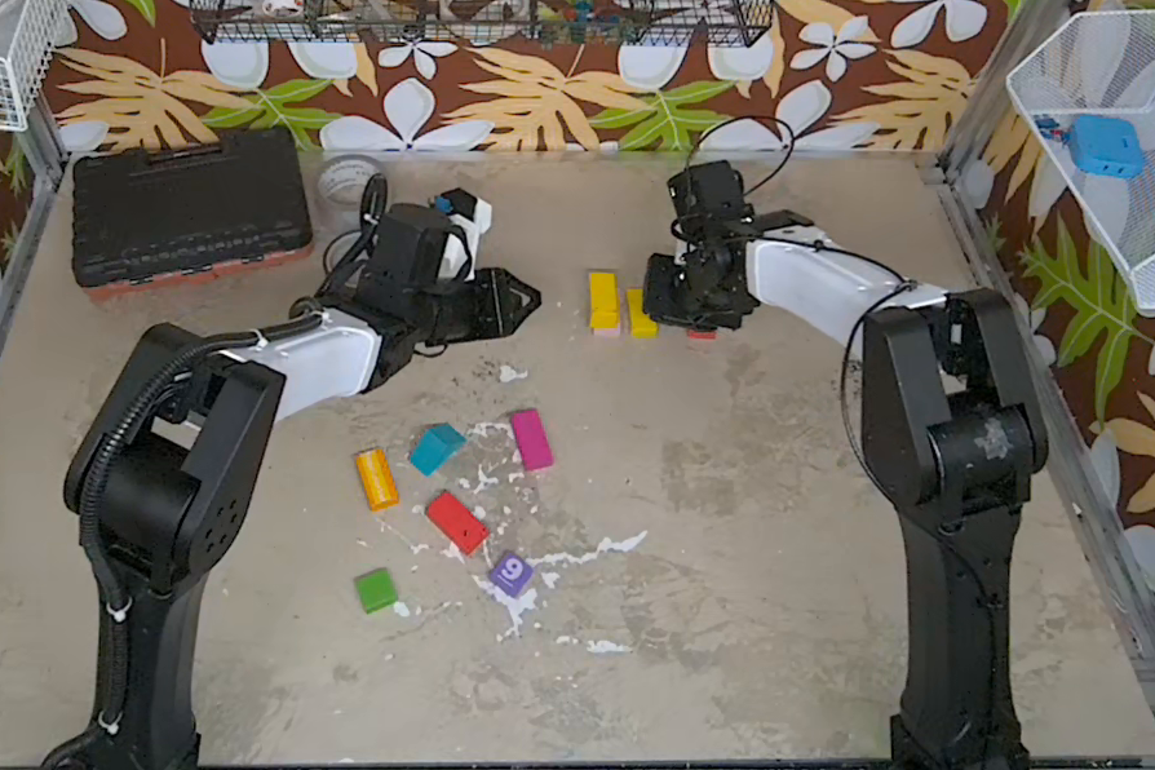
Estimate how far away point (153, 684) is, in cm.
60.3
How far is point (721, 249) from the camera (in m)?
0.806
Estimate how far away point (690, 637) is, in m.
0.852
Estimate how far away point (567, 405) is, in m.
1.011
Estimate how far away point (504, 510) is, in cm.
92.9
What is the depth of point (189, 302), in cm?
108.4
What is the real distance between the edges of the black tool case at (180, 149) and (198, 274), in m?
0.180
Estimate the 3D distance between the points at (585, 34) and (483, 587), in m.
0.547
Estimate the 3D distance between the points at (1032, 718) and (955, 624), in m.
0.308
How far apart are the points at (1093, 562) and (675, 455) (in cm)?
40.7
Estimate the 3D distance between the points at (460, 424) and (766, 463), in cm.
31.5
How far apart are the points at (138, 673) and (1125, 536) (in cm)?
95.9
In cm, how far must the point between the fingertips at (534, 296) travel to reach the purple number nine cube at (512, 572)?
27.2
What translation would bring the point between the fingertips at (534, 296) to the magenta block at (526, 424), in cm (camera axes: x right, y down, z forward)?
-0.8, 13.2, 0.1
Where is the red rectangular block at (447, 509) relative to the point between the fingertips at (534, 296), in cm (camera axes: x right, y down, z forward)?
-8.9, 20.8, -4.5
